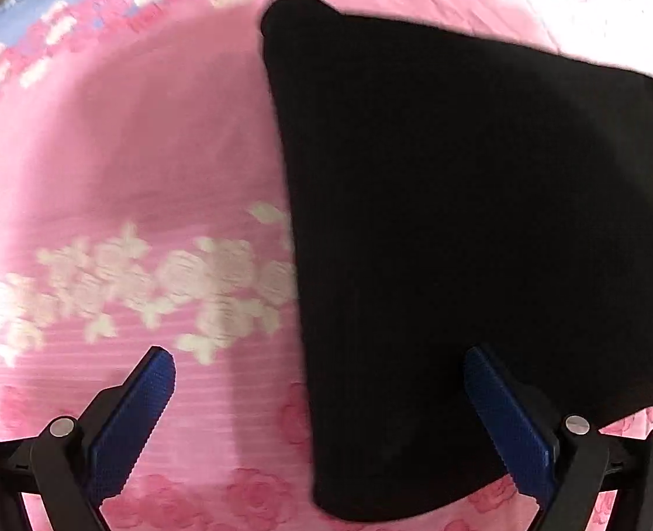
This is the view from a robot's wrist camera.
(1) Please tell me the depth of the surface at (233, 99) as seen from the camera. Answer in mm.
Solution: about 196 millimetres
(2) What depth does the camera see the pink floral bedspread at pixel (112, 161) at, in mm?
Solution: about 192 millimetres
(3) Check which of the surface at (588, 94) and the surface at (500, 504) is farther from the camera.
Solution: the surface at (588, 94)
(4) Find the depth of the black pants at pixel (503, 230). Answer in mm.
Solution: about 144 millimetres
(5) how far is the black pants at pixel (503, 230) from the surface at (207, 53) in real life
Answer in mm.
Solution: about 213 millimetres
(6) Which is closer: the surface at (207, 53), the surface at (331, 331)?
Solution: the surface at (331, 331)
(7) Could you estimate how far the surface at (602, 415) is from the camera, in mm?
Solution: about 125 millimetres
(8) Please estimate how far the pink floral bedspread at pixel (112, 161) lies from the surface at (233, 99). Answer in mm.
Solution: about 85 millimetres
